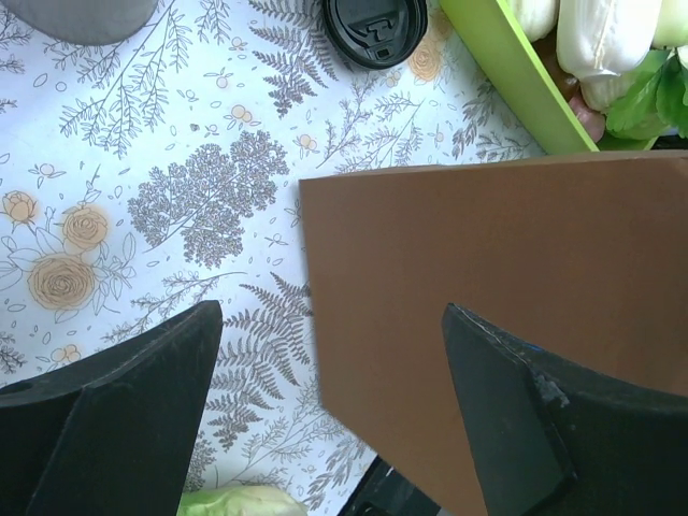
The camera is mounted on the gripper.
(1) Could you work out how far sideways the hand needs to shift to line up with the black lid located at (376, 32)? Report lengths in centimeters.
Solution: Right 3.4 cm
(2) Measure the sideways offset of the green tray located at (486, 24) from the jaws. Report lengths in centimeters.
Solution: Right 13.4 cm
(3) How far is it, along the gripper's heading, from the fingertips to the green tray located at (486, 24)? Report lengths in centimeters.
Solution: 32.0 cm
(4) Moving forward 50 cm along where it's aimed, does the hand stay short of the black lid located at (376, 32)?
Solution: No
